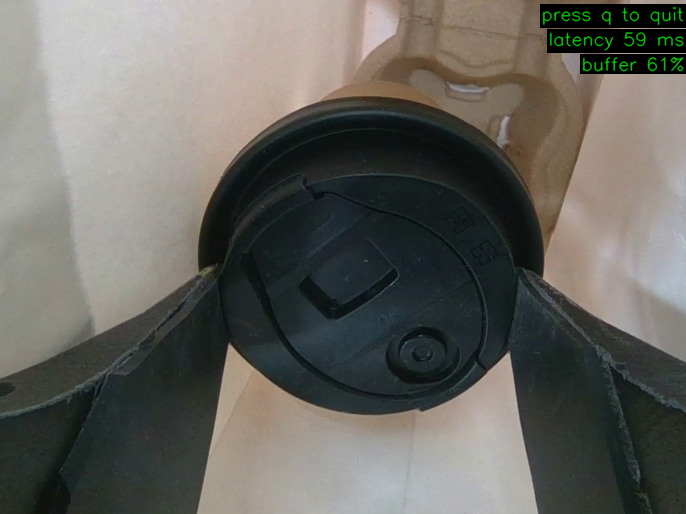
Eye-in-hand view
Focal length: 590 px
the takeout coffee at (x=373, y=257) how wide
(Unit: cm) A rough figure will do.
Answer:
roughly 8 cm
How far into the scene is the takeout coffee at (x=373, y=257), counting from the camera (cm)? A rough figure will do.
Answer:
roughly 13 cm
